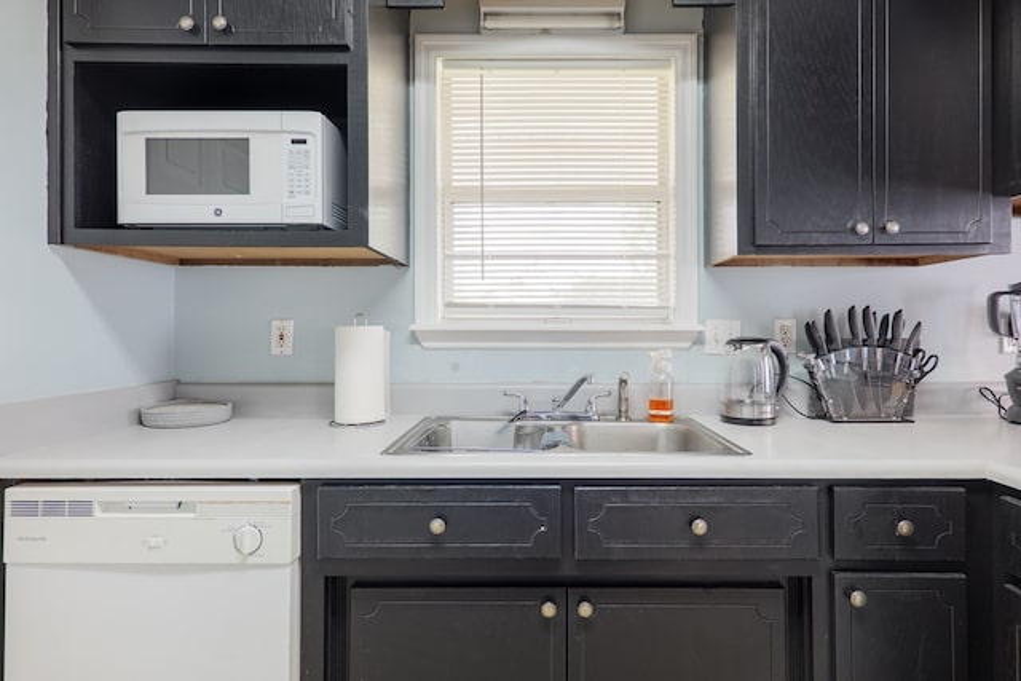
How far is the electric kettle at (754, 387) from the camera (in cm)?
161.1
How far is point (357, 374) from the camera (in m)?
1.604
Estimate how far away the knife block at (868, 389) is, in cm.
167.0
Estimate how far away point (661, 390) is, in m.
1.755
